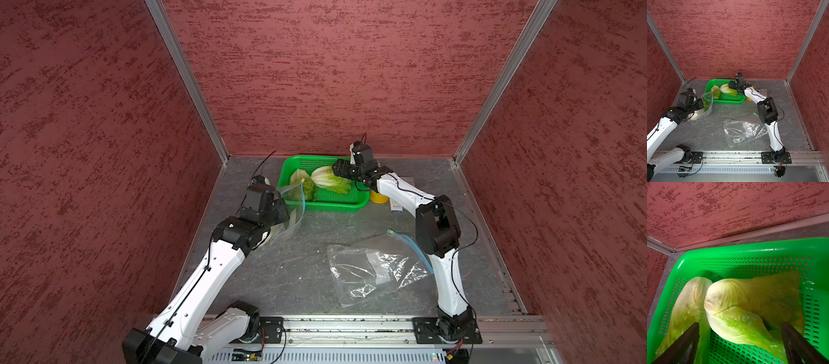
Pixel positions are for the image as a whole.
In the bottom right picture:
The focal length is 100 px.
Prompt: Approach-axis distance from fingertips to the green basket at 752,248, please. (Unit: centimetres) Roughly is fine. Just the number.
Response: 9

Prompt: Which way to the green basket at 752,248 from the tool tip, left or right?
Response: right

